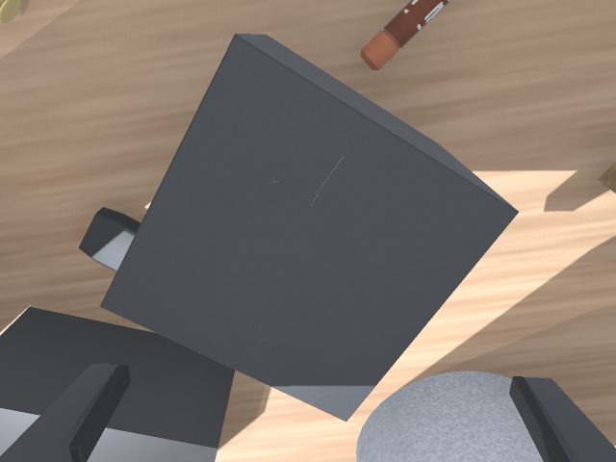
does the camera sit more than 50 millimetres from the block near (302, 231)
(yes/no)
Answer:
Yes
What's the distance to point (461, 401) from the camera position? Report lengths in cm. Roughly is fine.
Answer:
About 15 centimetres.
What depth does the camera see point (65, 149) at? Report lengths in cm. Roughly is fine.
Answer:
The camera is 14 centimetres from point (65, 149).
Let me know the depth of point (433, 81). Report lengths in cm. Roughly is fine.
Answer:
It's about 13 centimetres away.
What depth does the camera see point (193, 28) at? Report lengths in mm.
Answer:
Roughly 124 millimetres.
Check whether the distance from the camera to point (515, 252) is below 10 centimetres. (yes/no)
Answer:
No
